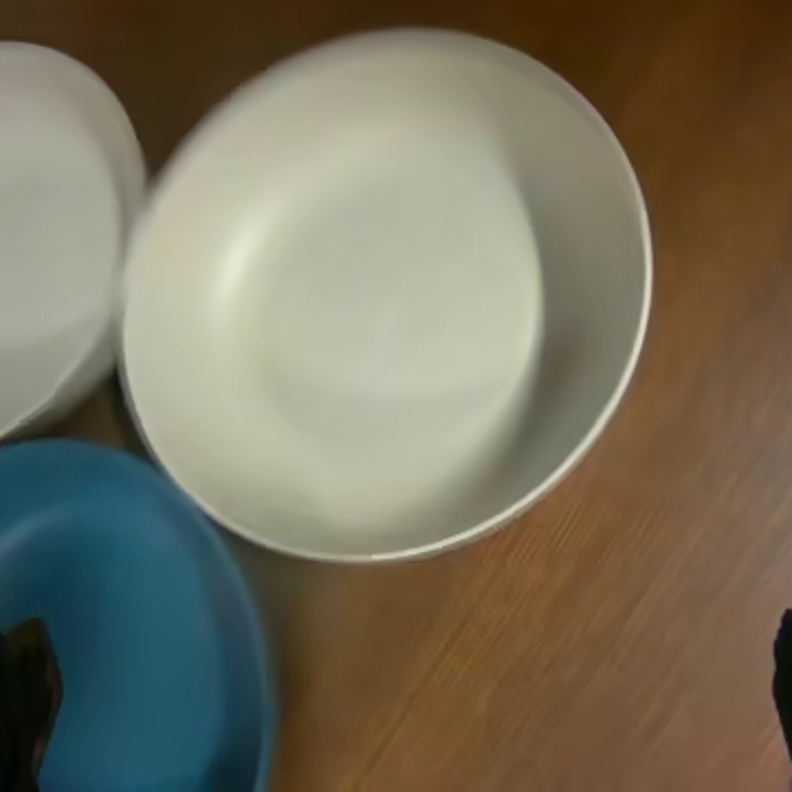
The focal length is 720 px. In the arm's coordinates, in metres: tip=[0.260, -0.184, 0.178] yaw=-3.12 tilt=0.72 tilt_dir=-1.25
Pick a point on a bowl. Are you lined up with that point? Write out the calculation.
Bowl: at (390, 254)
Going straight down, the gripper lands at: (527, 606)
Offset right in the image ~ -0.054 m
Offset up in the image ~ 0.149 m
Image right, in the arm's axes = (cos(yaw), sin(yaw)) = (cos(-3.12), sin(-3.12)) = (-1.000, -0.022)
Image up, in the arm's axes = (-sin(yaw), cos(yaw)) = (0.022, -1.000)
Move = offset right * image right + offset up * image up = -0.054 * (-1.000, -0.022) + 0.149 * (0.022, -1.000) = (0.057, -0.148) m
Target = tip + move = (0.260, -0.184) + (0.057, -0.148) = (0.317, -0.332) m
Length of the move = sqrt(0.057**2 + (-0.148)**2) = 0.159 m
Lined up (within 0.02 m)? 0.159 >= 0.02, so no
